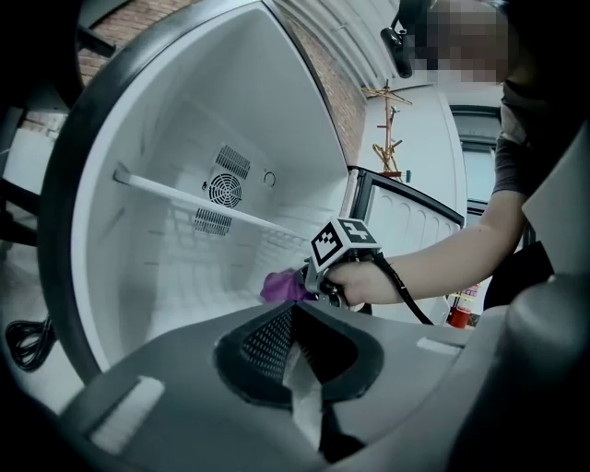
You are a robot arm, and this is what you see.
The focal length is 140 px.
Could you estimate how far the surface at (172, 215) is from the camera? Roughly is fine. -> Looks like 21 cm.
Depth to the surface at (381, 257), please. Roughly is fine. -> 17 cm.
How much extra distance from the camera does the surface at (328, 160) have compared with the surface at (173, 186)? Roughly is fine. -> Around 11 cm, I think.
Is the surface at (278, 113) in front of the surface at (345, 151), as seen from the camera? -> Yes
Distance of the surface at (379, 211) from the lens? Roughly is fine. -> Roughly 32 cm from the viewpoint.
